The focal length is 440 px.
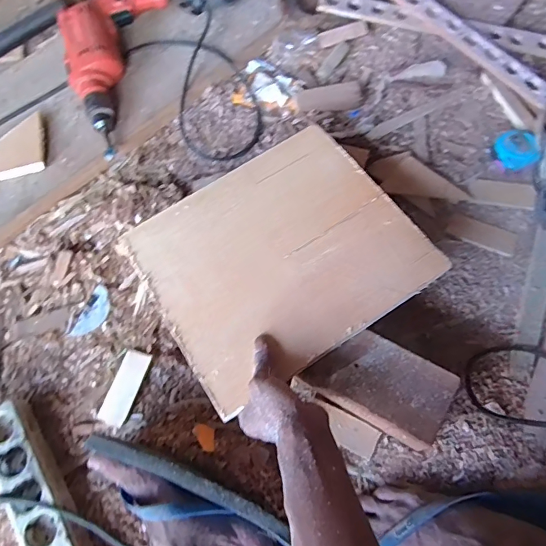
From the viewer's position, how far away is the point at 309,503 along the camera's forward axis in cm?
34.7

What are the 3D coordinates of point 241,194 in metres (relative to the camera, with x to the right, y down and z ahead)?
(-0.042, -0.107, 0.592)

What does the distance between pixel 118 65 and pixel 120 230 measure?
28.3 centimetres

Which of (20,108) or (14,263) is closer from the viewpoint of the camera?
(14,263)

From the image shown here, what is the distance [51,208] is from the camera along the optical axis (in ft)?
2.210

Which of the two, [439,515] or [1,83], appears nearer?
[439,515]

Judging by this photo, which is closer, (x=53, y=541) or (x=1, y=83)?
(x=53, y=541)

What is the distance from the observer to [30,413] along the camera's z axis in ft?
1.880

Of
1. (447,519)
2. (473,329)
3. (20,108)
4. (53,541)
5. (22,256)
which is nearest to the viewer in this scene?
(447,519)

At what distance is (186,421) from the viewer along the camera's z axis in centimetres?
55.6

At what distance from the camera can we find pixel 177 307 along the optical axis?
1.744 feet

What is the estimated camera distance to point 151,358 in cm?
58.9

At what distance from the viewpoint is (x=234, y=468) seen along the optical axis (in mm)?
511

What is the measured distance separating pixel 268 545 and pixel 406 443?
0.198 m

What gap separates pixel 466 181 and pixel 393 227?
0.218m

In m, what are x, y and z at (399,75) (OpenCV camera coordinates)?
(0.220, -0.343, 0.759)

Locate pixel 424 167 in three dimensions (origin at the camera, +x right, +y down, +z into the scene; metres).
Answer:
(0.231, -0.161, 0.666)

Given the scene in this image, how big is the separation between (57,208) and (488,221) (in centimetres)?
65.6

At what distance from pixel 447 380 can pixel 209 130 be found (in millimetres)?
529

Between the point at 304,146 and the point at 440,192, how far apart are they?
219 millimetres

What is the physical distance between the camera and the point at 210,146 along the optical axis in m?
0.724

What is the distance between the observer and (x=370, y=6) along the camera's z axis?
0.753 m

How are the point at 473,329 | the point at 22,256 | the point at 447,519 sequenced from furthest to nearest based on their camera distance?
the point at 22,256 > the point at 473,329 > the point at 447,519
